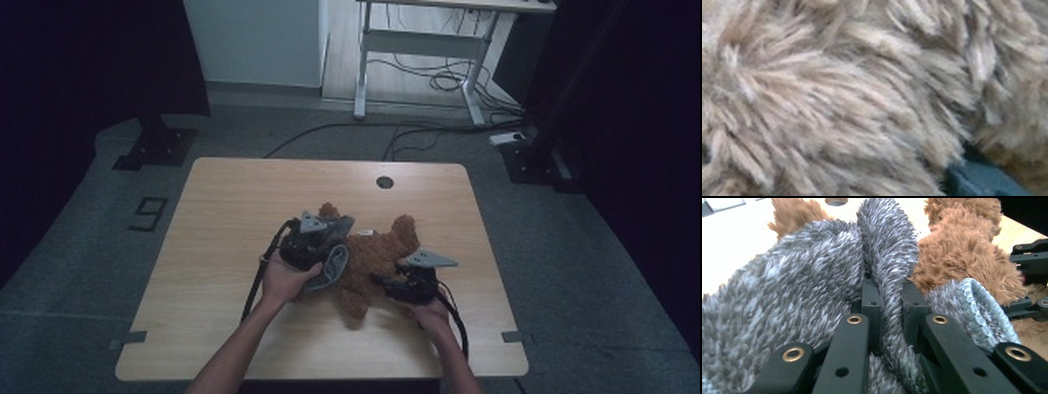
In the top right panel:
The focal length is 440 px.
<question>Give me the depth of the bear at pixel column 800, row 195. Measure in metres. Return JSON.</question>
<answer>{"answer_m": 0.069}</answer>
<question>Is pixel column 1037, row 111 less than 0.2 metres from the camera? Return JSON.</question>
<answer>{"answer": true}</answer>
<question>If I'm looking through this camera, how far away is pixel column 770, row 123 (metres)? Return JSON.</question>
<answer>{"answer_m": 0.068}</answer>
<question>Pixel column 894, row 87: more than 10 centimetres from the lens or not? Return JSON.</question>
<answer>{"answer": false}</answer>
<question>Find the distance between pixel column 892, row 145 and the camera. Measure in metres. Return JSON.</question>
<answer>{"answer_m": 0.072}</answer>
